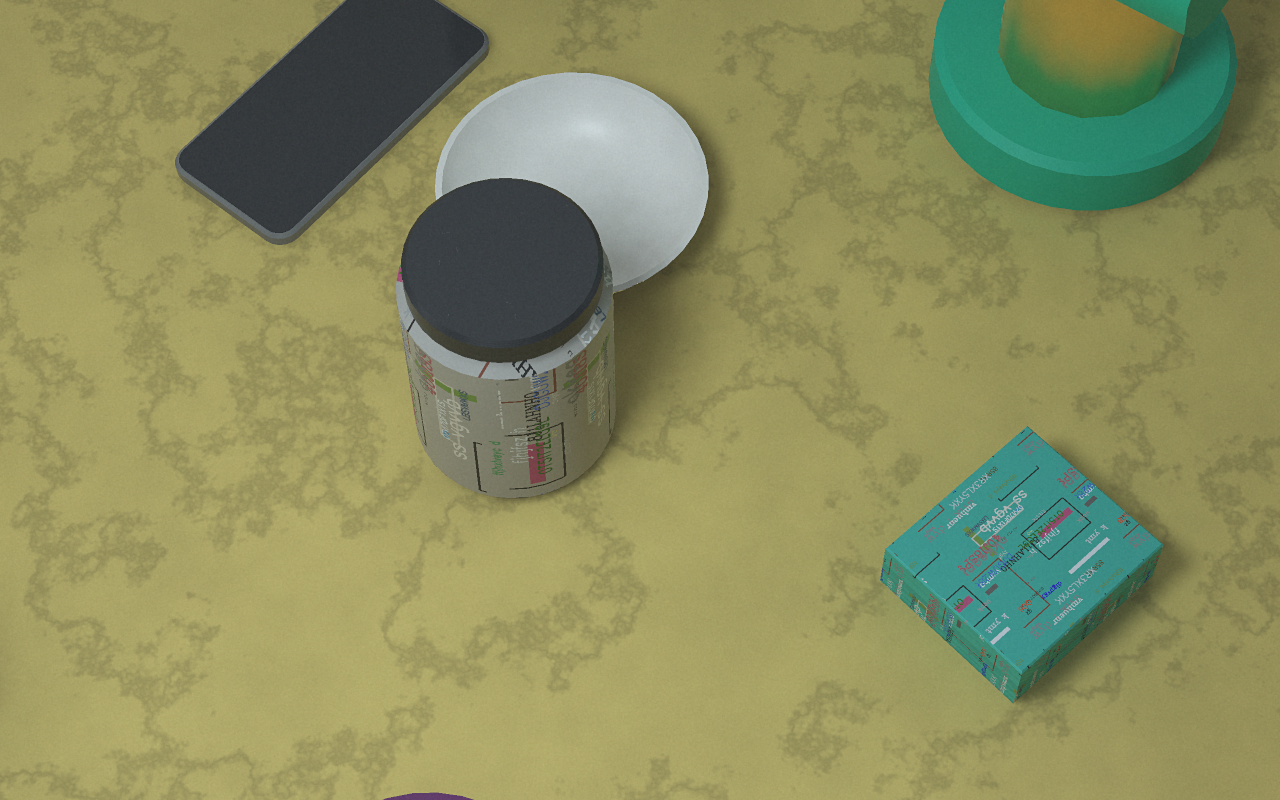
Prompt: Given the phone near x=329, y=112 and the jar near x=508, y=337, return the one farther from the camera.
a: the phone
b: the jar
Response: a

Prompt: Please tell me the depth of the box near x=1020, y=563 as seen from the camera.
a: 107.6 centimeters
b: 68.3 centimeters
Response: a

Prompt: Find the depth of the bowl near x=591, y=161.
a: 44.3 centimeters
b: 73.2 centimeters
c: 120.8 centimeters
d: 26.8 centimeters
Response: c

Prompt: Let me know the depth of point x=1259, y=184.
a: 120.5 centimeters
b: 209.5 centimeters
Response: a

